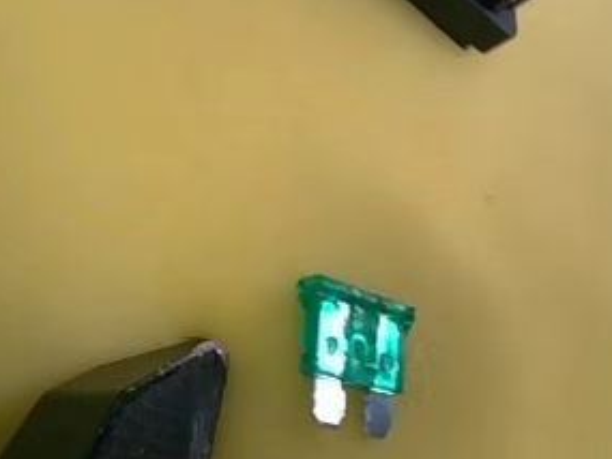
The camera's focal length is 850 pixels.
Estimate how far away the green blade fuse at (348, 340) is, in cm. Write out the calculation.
Actual span ≈ 1.7 cm
Opposite edges: (334, 424), (358, 289)
Apparent span = √((358 − 334)² + (424 − 289)²) = 137 px
Distance from the camera = focal length × actual span / apparent span = 850 × 1.7 / 137 = 10.5 cm
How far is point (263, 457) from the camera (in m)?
0.10
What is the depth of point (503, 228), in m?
0.15
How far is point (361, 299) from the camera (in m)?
0.11
